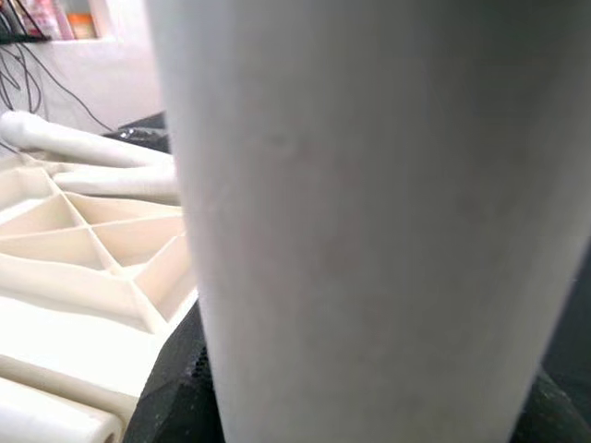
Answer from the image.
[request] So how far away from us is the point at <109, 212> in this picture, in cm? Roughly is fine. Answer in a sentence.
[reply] The camera sees the point at <109, 212> at a depth of 30 centimetres.
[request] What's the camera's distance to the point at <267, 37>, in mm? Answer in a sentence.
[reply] The point at <267, 37> is at a depth of 41 millimetres.
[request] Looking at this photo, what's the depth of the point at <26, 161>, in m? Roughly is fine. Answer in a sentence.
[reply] The range from the camera to the point at <26, 161> is 0.39 metres.
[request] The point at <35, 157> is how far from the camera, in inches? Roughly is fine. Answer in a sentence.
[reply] From where the picture was taken, the point at <35, 157> is about 16 inches away.
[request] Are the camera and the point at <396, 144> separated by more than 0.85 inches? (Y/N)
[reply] Y
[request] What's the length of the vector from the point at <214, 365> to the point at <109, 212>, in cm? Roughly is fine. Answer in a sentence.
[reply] The real-world distance between the point at <214, 365> and the point at <109, 212> is approximately 28 centimetres.
